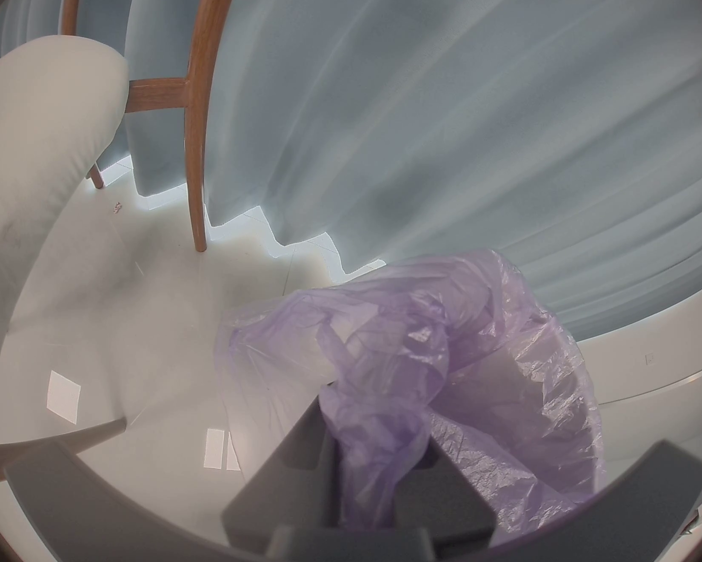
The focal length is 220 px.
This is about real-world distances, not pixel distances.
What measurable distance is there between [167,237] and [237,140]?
304 mm

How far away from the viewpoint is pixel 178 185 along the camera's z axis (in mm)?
419

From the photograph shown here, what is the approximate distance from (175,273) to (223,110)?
13.97 inches

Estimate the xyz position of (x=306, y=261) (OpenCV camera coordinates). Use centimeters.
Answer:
(-12.2, -5.4, 59.9)

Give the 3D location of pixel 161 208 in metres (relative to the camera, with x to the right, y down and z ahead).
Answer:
(-0.455, -0.168, 0.412)

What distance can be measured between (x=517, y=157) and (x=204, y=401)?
699 mm

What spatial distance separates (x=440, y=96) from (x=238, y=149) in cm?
31.5

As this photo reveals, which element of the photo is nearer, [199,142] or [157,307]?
[199,142]

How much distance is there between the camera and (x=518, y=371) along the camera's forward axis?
146 mm

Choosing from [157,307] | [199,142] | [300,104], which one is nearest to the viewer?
[199,142]

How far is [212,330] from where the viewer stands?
1.371 feet

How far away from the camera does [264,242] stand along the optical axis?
1.788 feet

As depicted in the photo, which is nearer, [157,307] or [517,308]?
[517,308]

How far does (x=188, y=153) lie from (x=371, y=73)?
25.2 cm

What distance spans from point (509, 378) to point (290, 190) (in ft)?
1.48

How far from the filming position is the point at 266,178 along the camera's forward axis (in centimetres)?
44.0

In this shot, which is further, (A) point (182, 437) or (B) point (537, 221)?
(B) point (537, 221)

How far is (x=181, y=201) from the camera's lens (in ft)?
1.45

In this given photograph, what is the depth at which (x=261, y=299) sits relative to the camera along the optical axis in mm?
500

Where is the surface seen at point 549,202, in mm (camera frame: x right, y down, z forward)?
(419, -161, 348)

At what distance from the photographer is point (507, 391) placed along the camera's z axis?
147mm

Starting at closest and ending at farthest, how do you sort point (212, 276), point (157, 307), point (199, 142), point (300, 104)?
point (199, 142) < point (300, 104) < point (157, 307) < point (212, 276)

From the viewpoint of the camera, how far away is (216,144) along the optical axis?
0.25 meters
